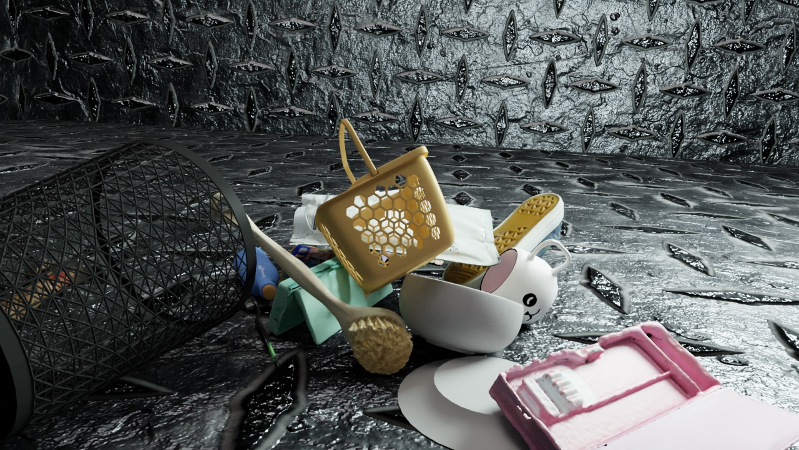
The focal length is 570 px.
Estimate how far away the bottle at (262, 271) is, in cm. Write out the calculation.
Opposite edges: (238, 251), (274, 297)
Real size across the view ~ 7.8 cm
Size in the image = sqrt((274 - 238)**2 + (297 - 251)**2) = 58 px
Depth = focal length * real size / size in the image = 570 * 7.8 / 58 = 76.7 cm
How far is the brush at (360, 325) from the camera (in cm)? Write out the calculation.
Opposite edges: (219, 193), (390, 374)
Real size across the view ~ 26.0 cm
Size in the image = sqrt((390 - 219)**2 + (374 - 193)**2) = 249 px
Depth = focal length * real size / size in the image = 570 * 26.0 / 249 = 59.5 cm
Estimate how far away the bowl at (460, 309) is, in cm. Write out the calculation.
Opposite edges: (398, 298), (519, 331)
Real size across the view ~ 13.6 cm
Size in the image = sqrt((519 - 398)**2 + (331 - 298)**2) = 125 px
Depth = focal length * real size / size in the image = 570 * 13.6 / 125 = 62.0 cm
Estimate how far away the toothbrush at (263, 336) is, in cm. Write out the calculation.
Opposite edges: (250, 297), (276, 368)
Real size across the view ~ 8.6 cm
Size in the image = sqrt((276 - 250)**2 + (368 - 297)**2) = 76 px
Depth = focal length * real size / size in the image = 570 * 8.6 / 76 = 64.5 cm
